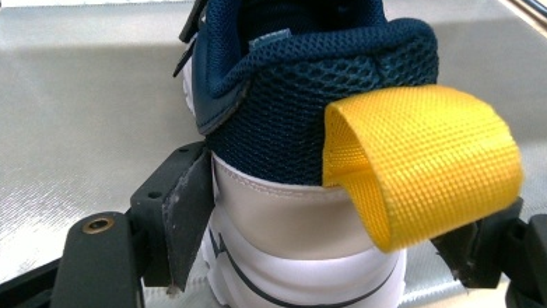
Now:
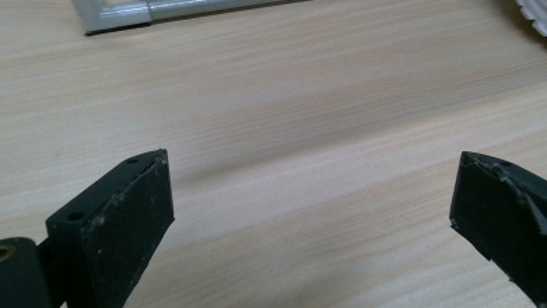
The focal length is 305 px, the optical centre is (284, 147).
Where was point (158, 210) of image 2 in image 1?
on the gripper
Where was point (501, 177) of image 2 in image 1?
on the gripper
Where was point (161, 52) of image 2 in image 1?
out of view
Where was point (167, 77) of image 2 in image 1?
out of view
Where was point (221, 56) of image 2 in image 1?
out of view
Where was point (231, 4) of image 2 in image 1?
out of view
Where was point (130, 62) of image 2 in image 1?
out of view
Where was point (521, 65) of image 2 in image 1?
out of view
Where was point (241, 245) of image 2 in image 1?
out of view
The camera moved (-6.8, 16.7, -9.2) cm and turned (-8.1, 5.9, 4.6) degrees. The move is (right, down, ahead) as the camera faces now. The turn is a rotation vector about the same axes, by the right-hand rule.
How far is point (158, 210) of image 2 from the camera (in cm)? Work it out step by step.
Match in image 1: it moves with the camera, so can't triangulate
Depth by eye ≈ 8.6 cm
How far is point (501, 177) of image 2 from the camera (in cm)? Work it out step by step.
Match in image 1: it moves with the camera, so can't triangulate
Depth by eye ≈ 7.4 cm
